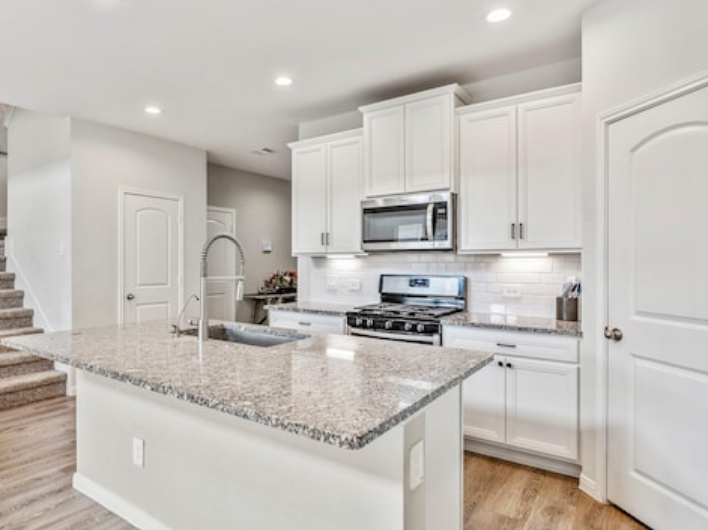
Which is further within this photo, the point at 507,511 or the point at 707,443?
the point at 507,511

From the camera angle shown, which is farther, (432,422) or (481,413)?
(481,413)

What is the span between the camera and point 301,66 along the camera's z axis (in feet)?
10.4

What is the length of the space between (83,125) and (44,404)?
2570mm

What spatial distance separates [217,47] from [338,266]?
7.15 feet

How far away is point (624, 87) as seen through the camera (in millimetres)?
2453

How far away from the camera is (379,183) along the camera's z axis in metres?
3.70

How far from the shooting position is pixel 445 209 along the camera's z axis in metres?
3.43

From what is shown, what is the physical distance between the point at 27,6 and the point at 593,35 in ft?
9.79

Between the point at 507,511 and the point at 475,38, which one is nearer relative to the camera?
the point at 507,511

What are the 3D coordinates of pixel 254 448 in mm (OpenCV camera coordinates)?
(-368, 673, 1665)

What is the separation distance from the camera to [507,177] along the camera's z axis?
10.7 feet

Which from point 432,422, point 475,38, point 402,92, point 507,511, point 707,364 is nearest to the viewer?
point 432,422

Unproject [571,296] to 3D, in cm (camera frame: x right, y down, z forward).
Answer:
(137, 20, 312)

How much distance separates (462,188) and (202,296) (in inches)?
81.6

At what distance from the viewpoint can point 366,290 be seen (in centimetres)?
419

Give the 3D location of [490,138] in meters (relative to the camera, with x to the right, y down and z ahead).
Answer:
(0.92, -0.87, 3.31)

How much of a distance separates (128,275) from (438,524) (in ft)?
12.9

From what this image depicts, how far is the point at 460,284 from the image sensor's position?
3.68 metres

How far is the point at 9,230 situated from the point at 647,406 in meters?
5.86

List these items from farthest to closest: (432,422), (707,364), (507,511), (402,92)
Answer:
(402,92), (507,511), (707,364), (432,422)

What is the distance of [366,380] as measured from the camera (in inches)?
59.8

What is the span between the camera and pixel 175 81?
3.34 m
